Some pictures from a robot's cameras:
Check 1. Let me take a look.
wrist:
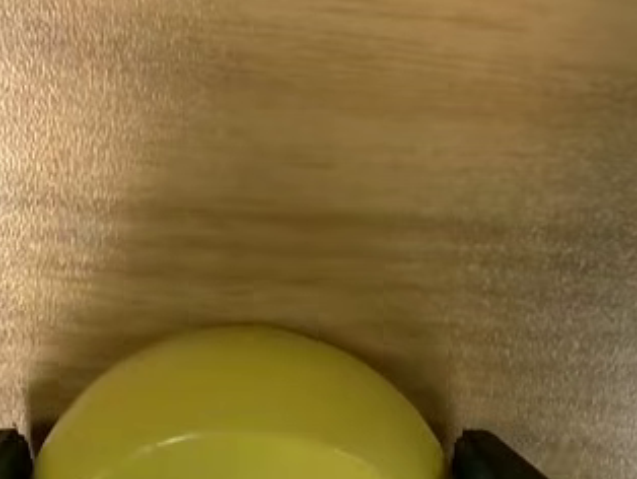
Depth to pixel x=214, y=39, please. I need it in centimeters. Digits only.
8.1
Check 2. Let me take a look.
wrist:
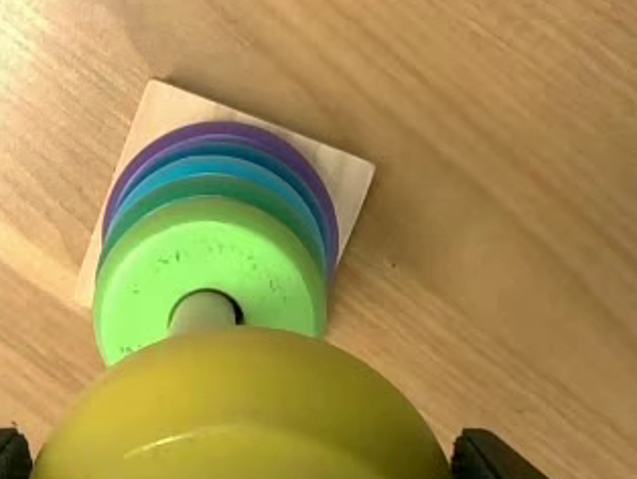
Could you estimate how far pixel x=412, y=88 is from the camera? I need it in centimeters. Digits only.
28.6
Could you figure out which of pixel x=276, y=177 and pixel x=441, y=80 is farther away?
pixel x=441, y=80
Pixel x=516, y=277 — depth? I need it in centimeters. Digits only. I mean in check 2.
30.5
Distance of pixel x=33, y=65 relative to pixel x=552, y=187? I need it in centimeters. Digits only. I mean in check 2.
19.5
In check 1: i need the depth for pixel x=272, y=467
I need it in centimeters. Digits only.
7.7
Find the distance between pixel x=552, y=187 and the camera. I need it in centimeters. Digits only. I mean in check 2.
29.9
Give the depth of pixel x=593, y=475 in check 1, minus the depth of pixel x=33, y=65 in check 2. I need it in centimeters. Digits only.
-16.7
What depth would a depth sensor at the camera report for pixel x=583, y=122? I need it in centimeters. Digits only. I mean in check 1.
8.7
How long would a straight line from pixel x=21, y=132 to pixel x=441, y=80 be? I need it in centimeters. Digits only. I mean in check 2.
15.4
